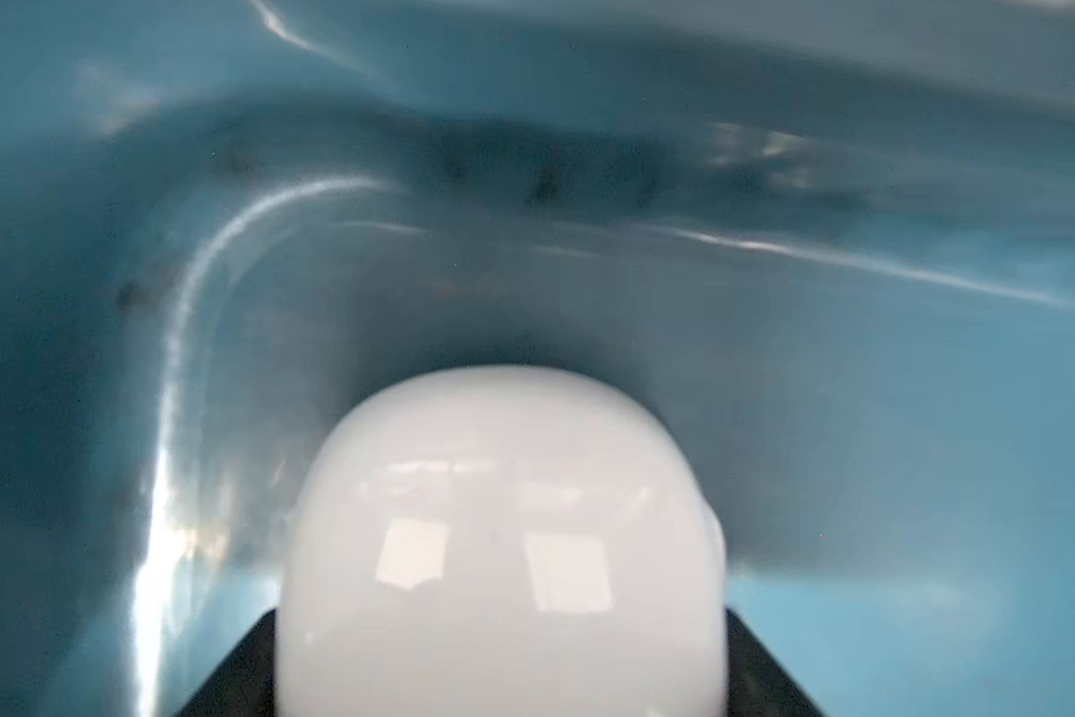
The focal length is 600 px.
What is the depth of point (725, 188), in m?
0.095
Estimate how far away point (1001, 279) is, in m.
0.097
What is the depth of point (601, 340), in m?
0.099
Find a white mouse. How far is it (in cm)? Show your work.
Pixel: (504, 637)
Endpoints: (280, 606), (723, 606)
Size in pixels = 723 − 280 = 443 px
Physical size ≈ 5.6 cm
Depth = focal length × physical size / size in pixels = 600 × 5.6 / 443 = 7.6 cm
